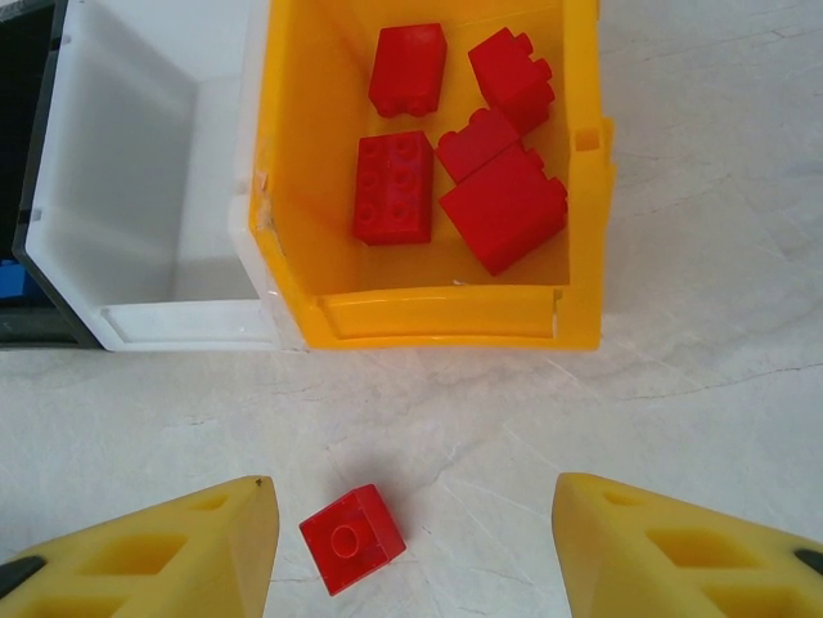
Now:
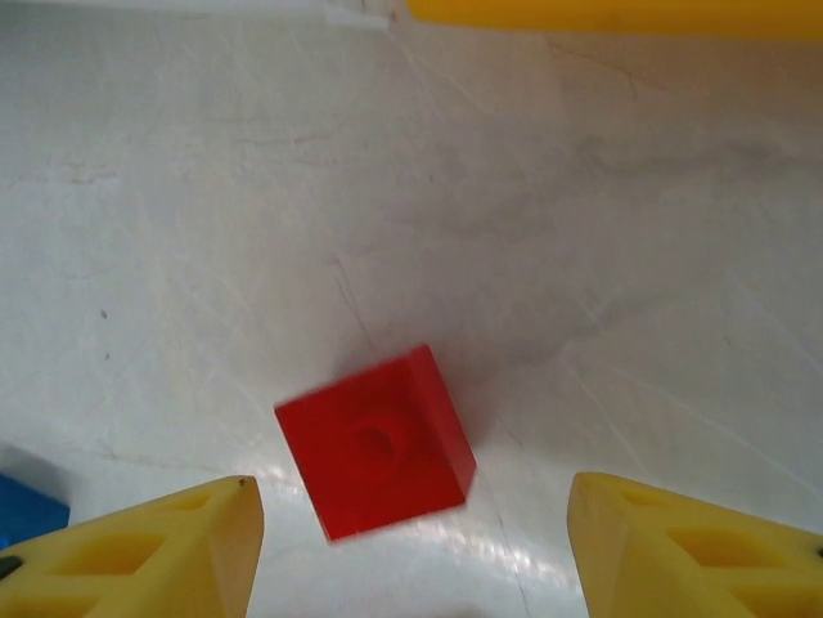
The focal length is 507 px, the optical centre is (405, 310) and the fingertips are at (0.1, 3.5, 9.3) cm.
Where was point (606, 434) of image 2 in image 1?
[469, 519]
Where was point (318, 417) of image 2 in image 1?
[319, 526]
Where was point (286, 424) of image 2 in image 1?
[305, 533]
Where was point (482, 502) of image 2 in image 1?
[416, 572]
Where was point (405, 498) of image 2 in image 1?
[363, 563]
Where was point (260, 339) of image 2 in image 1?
[291, 494]
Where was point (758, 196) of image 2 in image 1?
[507, 389]
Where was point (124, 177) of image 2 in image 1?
[219, 418]
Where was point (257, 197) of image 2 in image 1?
[286, 420]
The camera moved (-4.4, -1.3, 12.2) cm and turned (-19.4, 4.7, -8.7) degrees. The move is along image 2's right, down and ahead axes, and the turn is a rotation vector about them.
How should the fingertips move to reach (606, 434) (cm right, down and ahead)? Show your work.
Same point in image 1: (469, 519)
Lens distortion: small
With the camera's turn undone = (469, 519) rotated by (19.4, -4.7, 8.7) degrees = (406, 340)
Disparity in x = 406 - 606 = -200 px
Pixels from centre = 406 - 405 = 1 px
Depth = (focal length * move right - pixels from centre * move ahead) / disparity = (507 * (-4.4) - 1 * 12.2) / (-200) = (-2230.8 - 12.2) / (-200) = -2243 / (-200) = 11.2 cm
Right of the camera = (x - centre x) * depth / focal length = (606 - 405) * 11.2 / 507 = 4.4 cm
Down from the camera = (y - centre y) * depth / focal length = (434 - 310) * 11.2 / 507 = 2.7 cm
From the fingertips = (right, down, depth) - fingertips = (4.4, 2.7, 11.2) - (0.1, 3.5, 9.3) = (4.3, -0.8, 1.9) cm
Is that point where the fingertips would close? no
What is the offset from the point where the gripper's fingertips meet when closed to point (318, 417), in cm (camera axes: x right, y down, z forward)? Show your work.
Same point in image 1: (319, 526)
Lens distortion: small
With the camera's turn undone = (319, 526) rotated by (19.4, -4.7, 8.7) degrees = (266, 328)
Disparity in y = 328 - 417 = -89 px
Pixels from centre = 328 - 310 = 18 px
Depth = (focal length * move down - pixels from centre * move ahead) / disparity = (507 * (-1.3) - 18 * 12.2) / (-89) = (-659.1 - 219.6) / (-89) = -878.7 / (-89) = 9.9 cm
Right of the camera = (x - centre x) * depth / focal length = (318 - 405) * 9.9 / 507 = -1.7 cm
Down from the camera = (y - centre y) * depth / focal length = (417 - 310) * 9.9 / 507 = 2.1 cm
From the fingertips = (right, down, depth) - fingertips = (-1.7, 2.1, 9.9) - (0.1, 3.5, 9.3) = (-1.8, -1.4, 0.6) cm
Is that point where the fingertips would close? maybe
